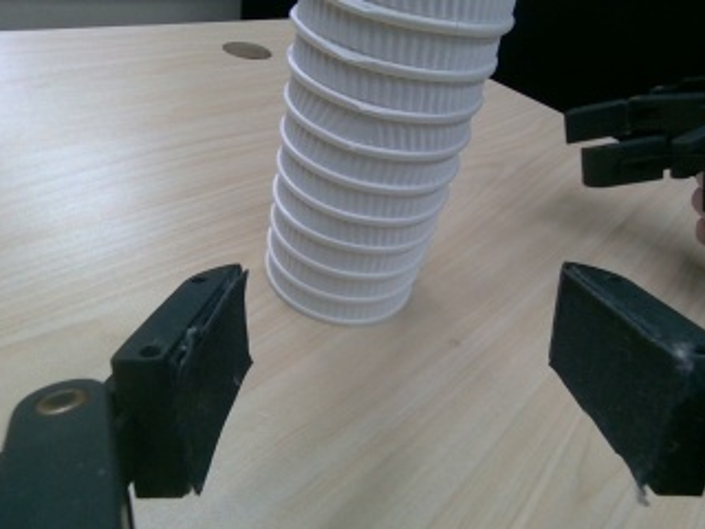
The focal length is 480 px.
Which is farther out, the spot at pixel <366, 347> or the spot at pixel <340, 490>? The spot at pixel <366, 347>
Please report the distance between the lens and the spot at pixel <232, 155>. Around 32.4 cm
What's the camera's distance to the spot at pixel <159, 483>? Around 7.3 cm
What depth does the camera see the spot at pixel <247, 494> at? Around 16.4 cm
Say the depth of the spot at pixel <250, 395>. Around 19.2 cm
Tell me the distance from the camera to the spot at pixel <172, 109>. Around 35.6 cm
